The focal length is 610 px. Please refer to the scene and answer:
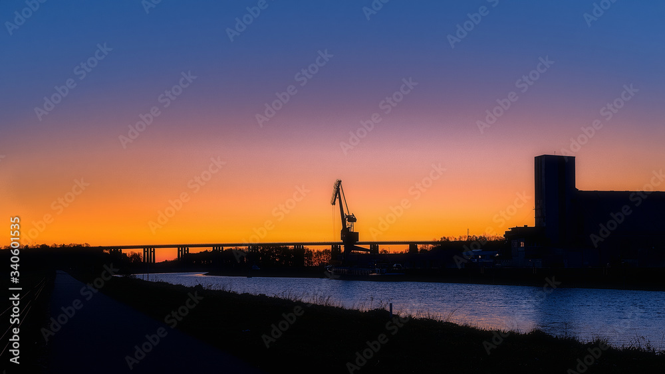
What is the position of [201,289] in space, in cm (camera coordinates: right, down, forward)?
(-968, 760, 4484)

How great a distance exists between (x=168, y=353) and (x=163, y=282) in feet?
195

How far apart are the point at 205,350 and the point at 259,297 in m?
23.7

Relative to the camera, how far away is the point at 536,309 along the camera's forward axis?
150 ft

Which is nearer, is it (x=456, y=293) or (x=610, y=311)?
(x=610, y=311)

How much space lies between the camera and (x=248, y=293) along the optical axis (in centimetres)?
4322

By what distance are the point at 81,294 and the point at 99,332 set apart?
2393cm

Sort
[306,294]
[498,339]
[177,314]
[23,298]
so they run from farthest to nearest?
[306,294], [23,298], [177,314], [498,339]

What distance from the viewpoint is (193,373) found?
12.4 meters

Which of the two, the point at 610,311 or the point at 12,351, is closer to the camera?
the point at 12,351

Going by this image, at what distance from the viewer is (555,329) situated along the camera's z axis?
30750 mm

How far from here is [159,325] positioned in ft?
69.2

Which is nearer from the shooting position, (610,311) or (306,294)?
(610,311)

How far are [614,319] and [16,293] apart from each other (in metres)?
39.5

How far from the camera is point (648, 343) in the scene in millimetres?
21000

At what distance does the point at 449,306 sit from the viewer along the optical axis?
48.1 metres

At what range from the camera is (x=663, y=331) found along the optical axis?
95.4ft

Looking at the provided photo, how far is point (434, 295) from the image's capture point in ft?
222

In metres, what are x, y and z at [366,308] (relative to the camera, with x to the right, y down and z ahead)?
(2.36, 8.39, 41.94)

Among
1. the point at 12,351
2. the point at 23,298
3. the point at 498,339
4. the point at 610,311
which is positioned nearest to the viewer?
the point at 12,351

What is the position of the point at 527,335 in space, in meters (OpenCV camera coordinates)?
(6.54, 4.98, 20.45)

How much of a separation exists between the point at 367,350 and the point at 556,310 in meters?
33.2

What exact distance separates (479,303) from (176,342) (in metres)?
40.4
